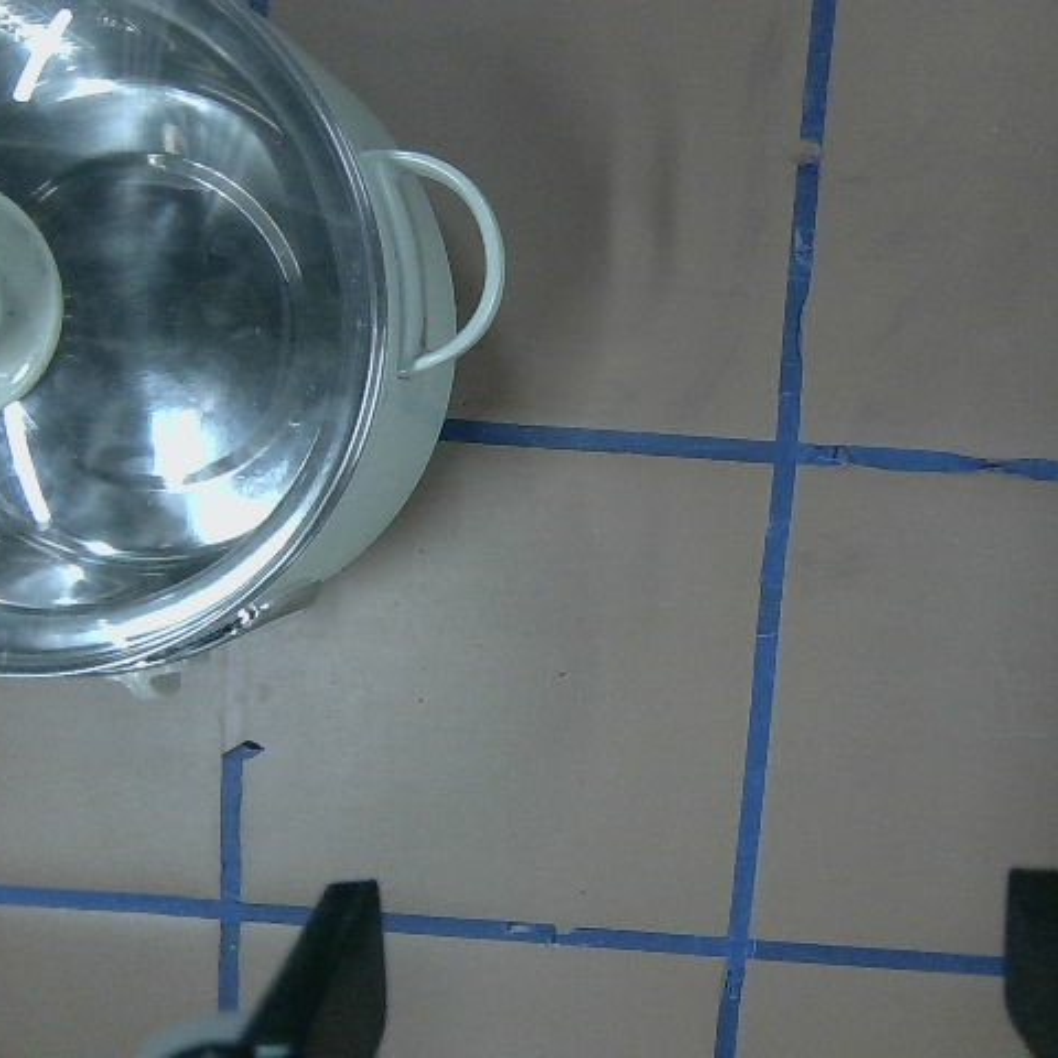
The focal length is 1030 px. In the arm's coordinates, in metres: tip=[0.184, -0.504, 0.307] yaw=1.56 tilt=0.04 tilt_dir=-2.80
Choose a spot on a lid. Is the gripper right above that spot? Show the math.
Lid: at (137, 236)
Spot straight below the gripper: (650, 608)
Error right in the picture ≈ -0.171 m
Error up in the picture ≈ 0.148 m
Picture right, in the arm's axes = (cos(yaw), sin(yaw)) = (cos(1.56), sin(1.56)) = (0.011, 1.000)
Picture up, in the arm's axes = (-sin(yaw), cos(yaw)) = (-1.000, 0.011)
Move = error right × picture right + error up × picture up = -0.171 × (0.011, 1.000) + 0.148 × (-1.000, 0.011) = (-0.150, -0.169) m
Goal = tip + move = (0.184, -0.504) + (-0.150, -0.169) = (0.034, -0.673) m
Distance to move = √((-0.150)² + (-0.169)²) = 0.226 m
Lined up (within 0.02 m)? 0.226 ≥ 0.02, so no
